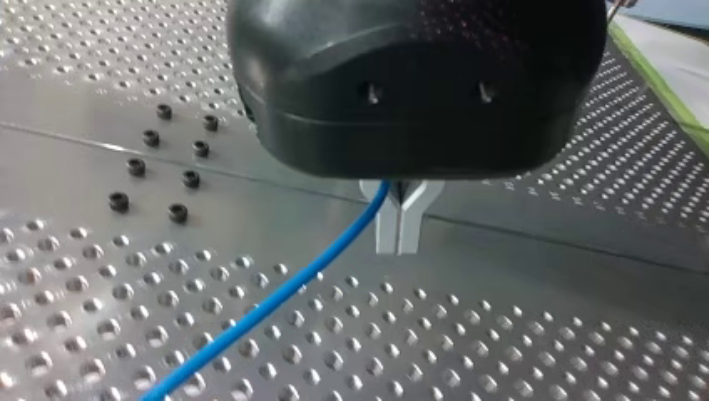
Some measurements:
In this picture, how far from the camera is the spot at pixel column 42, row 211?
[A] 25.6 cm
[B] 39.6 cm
A

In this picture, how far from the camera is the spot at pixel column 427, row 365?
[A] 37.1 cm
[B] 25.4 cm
B

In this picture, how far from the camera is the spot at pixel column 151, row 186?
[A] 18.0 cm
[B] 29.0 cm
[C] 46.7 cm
B

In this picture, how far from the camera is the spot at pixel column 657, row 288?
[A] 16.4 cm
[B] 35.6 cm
B

